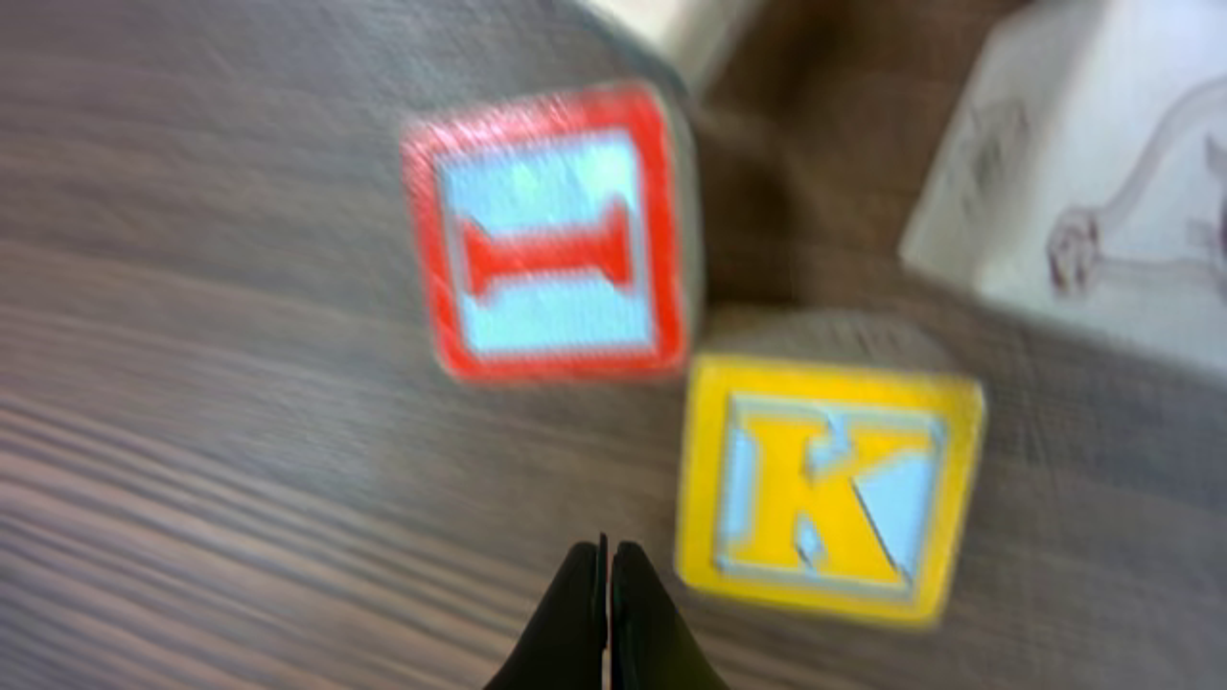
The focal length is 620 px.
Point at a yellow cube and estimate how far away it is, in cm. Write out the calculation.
Location: (833, 449)
Edge pixels: (683, 474), (967, 505)
Size in the image = sqrt((967 - 683)^2 + (505 - 474)^2) = 286 px
Actual size ≈ 3.0 cm
Distance = focal length * actual size / size in the image = 620 * 3.0 / 286 = 6.5 cm
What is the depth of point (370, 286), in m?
0.107
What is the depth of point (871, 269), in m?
0.089
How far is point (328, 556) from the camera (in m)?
0.125
